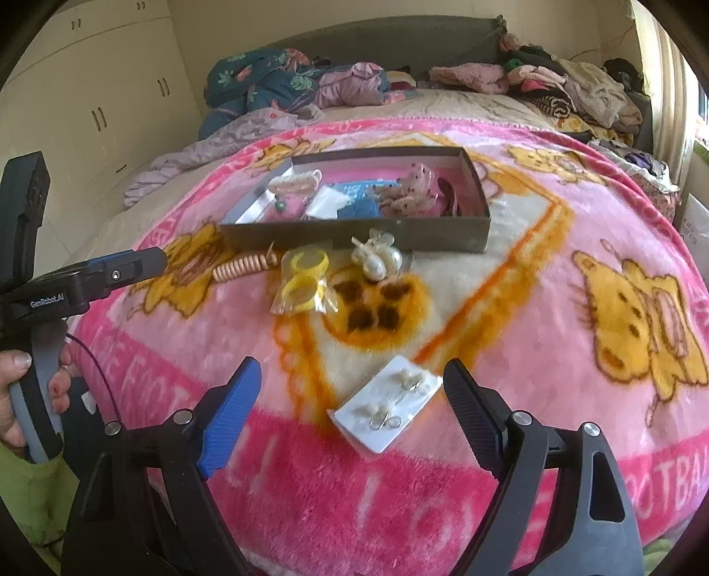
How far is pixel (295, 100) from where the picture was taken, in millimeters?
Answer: Roughly 1060 mm.
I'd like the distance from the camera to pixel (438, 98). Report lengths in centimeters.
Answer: Depth: 100.6 cm.
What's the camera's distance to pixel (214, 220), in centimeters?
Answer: Looks like 39.1 cm.
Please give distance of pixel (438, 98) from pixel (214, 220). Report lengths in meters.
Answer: Best guess: 1.193 m.
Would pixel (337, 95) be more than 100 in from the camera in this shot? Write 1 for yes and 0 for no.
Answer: 0
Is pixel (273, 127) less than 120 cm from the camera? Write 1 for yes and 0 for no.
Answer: 1
